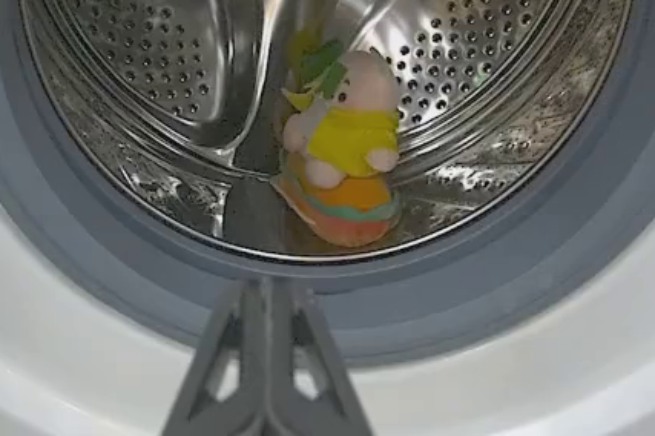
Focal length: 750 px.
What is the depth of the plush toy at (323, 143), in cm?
66.4
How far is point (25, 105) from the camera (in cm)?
35.0
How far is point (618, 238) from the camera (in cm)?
35.7
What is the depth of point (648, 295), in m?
0.379
